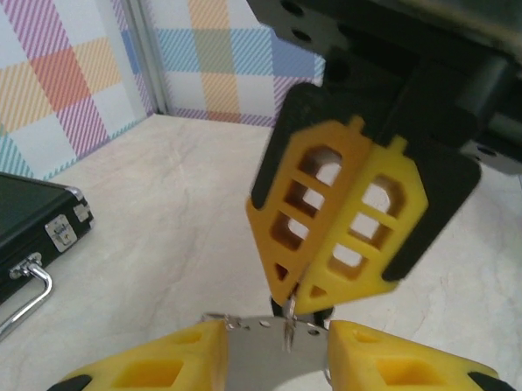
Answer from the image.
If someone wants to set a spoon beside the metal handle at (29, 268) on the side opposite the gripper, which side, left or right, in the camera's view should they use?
left
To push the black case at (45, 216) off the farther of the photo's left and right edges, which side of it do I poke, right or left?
left
